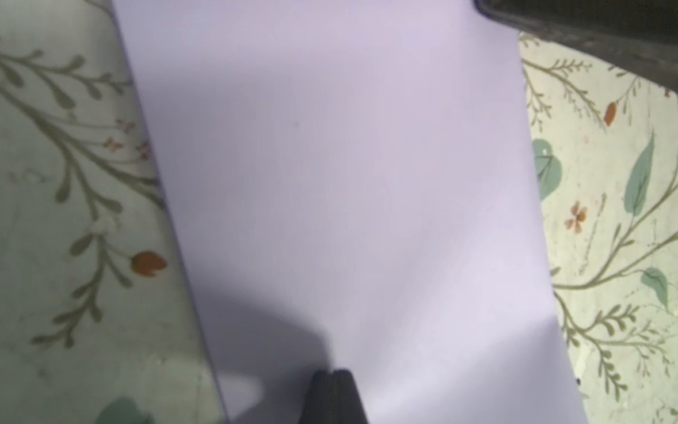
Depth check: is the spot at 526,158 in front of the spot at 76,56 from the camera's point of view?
No
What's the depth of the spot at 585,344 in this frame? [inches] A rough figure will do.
It's about 6 inches away.
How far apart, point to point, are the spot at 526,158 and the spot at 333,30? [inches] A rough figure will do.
approx 3 inches
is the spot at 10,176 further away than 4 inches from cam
No
